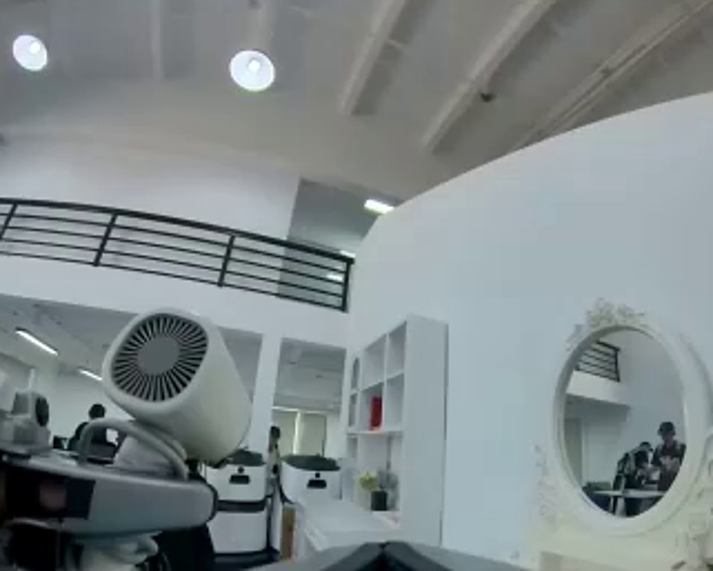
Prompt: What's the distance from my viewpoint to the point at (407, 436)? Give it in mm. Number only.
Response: 1552

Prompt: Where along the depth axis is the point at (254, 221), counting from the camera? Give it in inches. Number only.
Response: 187.5

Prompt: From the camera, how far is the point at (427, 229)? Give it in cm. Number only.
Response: 250.4

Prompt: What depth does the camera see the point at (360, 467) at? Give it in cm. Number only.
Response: 203.7

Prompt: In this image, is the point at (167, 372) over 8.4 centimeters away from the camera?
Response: Yes

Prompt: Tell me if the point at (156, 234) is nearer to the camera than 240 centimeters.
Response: No

